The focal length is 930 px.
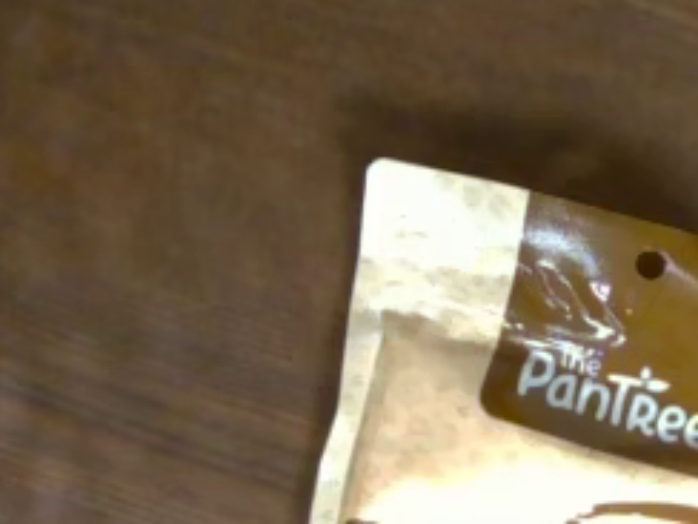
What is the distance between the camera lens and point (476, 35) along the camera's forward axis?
0.273m

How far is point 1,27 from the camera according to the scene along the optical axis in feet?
0.972

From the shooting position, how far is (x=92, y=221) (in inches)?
11.39

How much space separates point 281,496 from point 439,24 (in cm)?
14.6

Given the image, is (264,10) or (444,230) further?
(264,10)

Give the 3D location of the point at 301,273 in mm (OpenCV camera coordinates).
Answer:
(-13, 3, 279)

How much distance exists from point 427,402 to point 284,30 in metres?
0.118

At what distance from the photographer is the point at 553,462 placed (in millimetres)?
242

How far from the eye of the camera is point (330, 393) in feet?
0.905

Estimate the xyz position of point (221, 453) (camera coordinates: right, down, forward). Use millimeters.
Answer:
(-36, 56, 281)

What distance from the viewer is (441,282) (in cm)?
25.9

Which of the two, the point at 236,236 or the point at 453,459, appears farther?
the point at 236,236

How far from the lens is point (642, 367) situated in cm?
23.8

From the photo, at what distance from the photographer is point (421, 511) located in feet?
0.838

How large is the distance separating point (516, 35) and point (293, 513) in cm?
15.5

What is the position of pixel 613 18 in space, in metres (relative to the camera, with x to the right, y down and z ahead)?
(0.078, -0.072, 0.266)

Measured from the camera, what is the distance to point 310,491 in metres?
0.276

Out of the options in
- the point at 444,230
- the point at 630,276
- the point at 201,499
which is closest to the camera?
the point at 630,276

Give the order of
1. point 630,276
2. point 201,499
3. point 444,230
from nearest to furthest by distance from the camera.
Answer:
point 630,276, point 444,230, point 201,499

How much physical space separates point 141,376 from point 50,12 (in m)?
0.113

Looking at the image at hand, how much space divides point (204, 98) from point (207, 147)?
0.048 feet

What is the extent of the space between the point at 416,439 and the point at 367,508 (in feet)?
0.082

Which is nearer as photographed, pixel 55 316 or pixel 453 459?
pixel 453 459
